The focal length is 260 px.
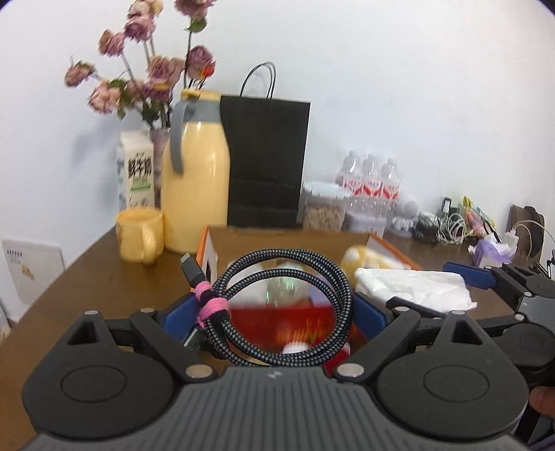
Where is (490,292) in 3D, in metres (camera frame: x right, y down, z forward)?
(0.493, 0.141, 0.432)

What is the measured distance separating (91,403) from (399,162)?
2.822 ft

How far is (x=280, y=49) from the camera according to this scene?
58.5 cm

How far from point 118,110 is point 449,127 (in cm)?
98.6

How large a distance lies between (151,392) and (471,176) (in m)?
1.102

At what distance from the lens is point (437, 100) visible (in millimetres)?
668

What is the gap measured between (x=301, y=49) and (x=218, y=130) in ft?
1.274

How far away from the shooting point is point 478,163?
761 millimetres

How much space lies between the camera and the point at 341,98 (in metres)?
0.653

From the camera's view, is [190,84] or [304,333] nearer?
[304,333]

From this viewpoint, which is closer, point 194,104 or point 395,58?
point 194,104

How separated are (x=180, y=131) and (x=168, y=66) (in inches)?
6.63

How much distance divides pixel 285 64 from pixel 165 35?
0.362 meters

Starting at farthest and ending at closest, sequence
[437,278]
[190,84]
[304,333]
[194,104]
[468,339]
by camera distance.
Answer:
1. [190,84]
2. [194,104]
3. [304,333]
4. [437,278]
5. [468,339]

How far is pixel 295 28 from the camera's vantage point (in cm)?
56.4

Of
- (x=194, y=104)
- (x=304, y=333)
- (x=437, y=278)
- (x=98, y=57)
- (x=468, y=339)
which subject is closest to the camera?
(x=468, y=339)

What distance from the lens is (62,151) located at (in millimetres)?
598

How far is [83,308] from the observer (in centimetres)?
28.3

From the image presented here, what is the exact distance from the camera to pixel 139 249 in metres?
0.419

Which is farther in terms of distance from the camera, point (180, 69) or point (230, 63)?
point (230, 63)

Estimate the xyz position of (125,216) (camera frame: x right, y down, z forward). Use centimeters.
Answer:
(-29.4, -3.0, 44.4)

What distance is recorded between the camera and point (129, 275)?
38.5cm

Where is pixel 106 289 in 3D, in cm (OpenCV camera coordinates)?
(-26.7, 9.1, 33.8)
